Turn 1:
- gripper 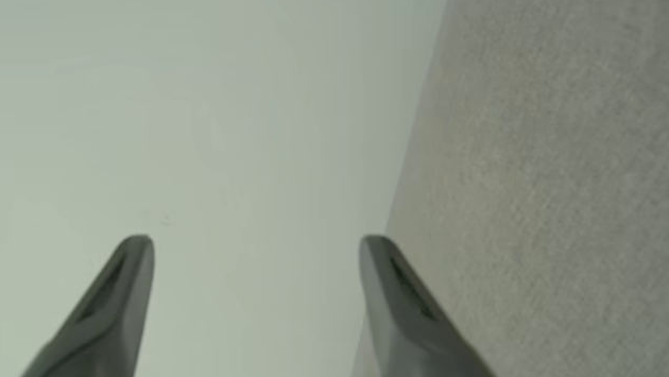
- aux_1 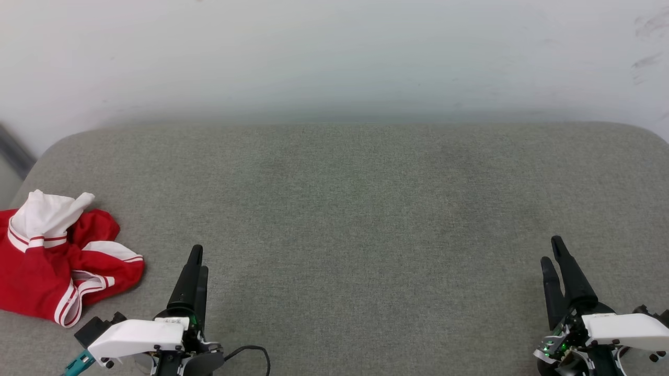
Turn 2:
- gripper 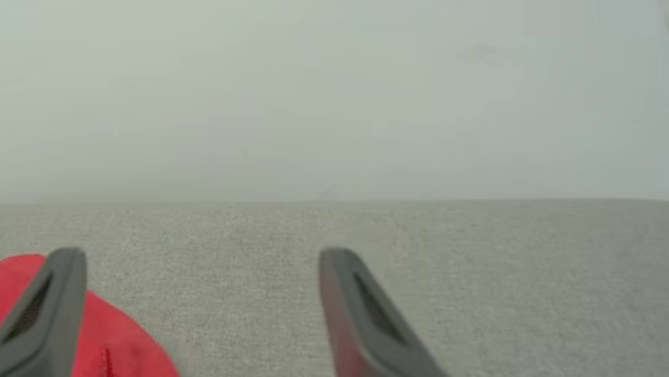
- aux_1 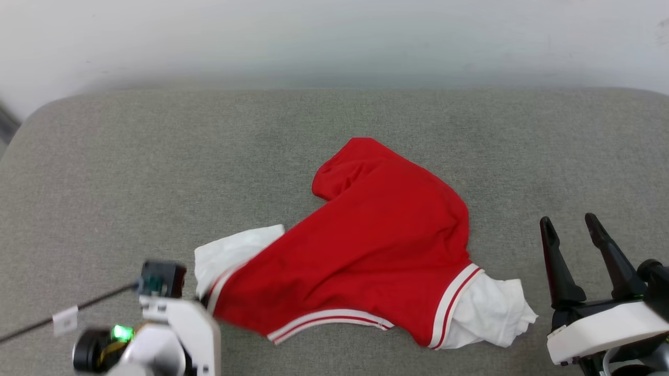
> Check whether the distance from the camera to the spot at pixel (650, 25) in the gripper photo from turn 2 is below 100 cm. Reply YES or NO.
YES
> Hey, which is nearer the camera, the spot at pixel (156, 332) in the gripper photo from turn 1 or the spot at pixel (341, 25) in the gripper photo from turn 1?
spot at pixel (341, 25) in the gripper photo from turn 1
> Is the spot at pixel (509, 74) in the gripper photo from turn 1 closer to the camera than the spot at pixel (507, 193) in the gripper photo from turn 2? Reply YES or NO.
YES
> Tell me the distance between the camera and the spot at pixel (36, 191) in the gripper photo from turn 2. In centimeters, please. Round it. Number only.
66
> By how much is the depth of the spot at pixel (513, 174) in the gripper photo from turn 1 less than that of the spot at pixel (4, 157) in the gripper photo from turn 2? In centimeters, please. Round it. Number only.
37
